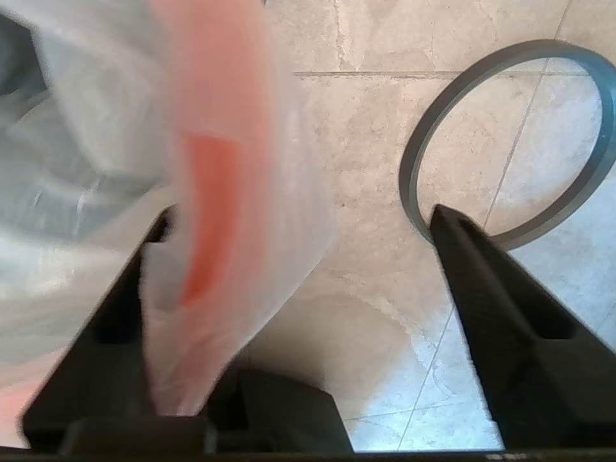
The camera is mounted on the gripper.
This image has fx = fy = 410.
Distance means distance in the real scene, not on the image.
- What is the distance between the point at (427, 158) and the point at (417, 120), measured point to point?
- About 5.1 cm
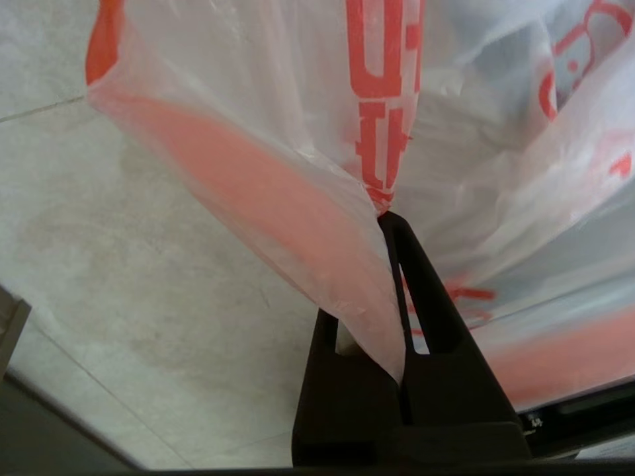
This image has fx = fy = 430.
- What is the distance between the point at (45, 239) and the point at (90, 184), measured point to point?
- About 7.8 cm
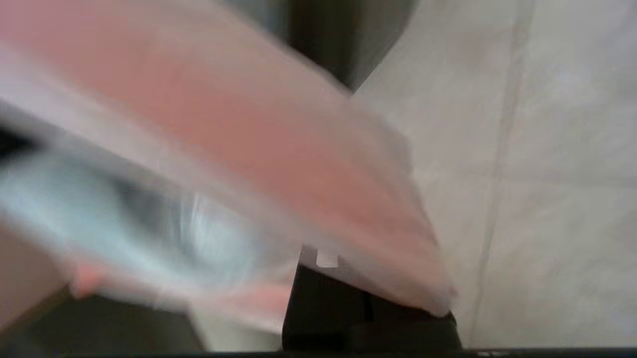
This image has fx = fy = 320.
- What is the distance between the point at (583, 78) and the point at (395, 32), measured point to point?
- About 16.6 cm
